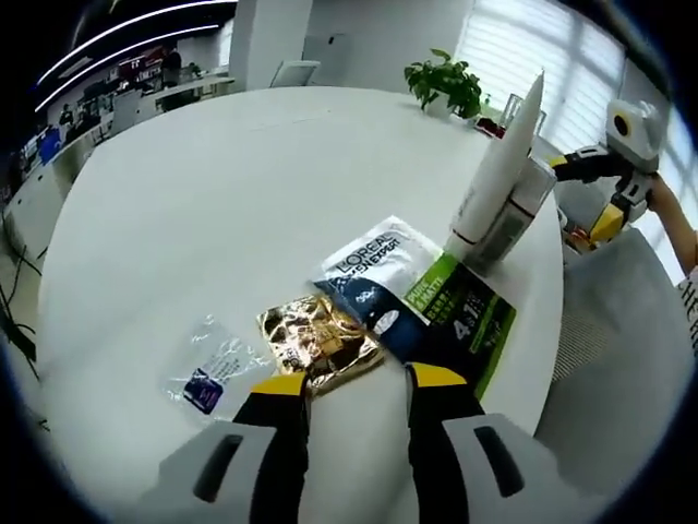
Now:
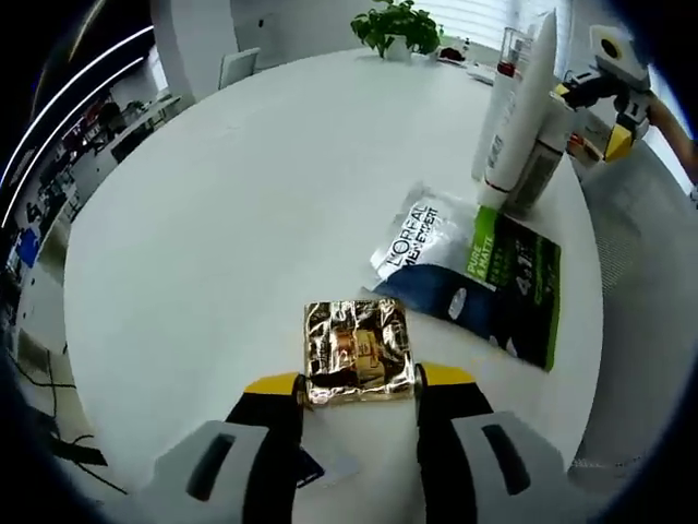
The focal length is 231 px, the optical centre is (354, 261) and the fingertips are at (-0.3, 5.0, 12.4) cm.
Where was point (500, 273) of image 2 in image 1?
[439, 312]
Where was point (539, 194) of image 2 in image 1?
[504, 254]
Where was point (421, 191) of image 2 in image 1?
[392, 224]
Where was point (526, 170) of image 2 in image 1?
[493, 227]
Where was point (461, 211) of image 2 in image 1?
[424, 250]
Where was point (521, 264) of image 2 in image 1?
[466, 312]
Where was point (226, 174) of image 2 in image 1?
[243, 161]
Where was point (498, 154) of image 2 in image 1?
[468, 204]
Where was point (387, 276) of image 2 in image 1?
[331, 278]
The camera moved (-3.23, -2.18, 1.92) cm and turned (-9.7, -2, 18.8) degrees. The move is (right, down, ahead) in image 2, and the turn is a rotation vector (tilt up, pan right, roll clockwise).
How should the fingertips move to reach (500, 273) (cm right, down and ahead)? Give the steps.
Same point in image 1: (439, 312)
Lens distortion: too large to triangulate
Estimated depth ≈ 14.5 cm
Right of the camera ≈ 10.7 cm
Down from the camera ≈ 0.8 cm
From the fingertips = (right, down, depth) - fingertips = (10.7, 0.8, 14.5) - (-0.3, 5.0, 12.4) = (11.0, -4.2, 2.1) cm
Would closing now pinch that exact spot? no
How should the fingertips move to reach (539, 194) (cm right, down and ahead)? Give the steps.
Same point in image 1: (504, 254)
Lens distortion: too large to triangulate
Estimated depth ≈ 14.5 cm
Right of the camera ≈ 15.9 cm
Down from the camera ≈ -5.8 cm
From the fingertips = (right, down, depth) - fingertips = (15.9, -5.8, 14.5) - (-0.3, 5.0, 12.4) = (16.2, -10.8, 2.1) cm
Would closing now pinch that exact spot? no
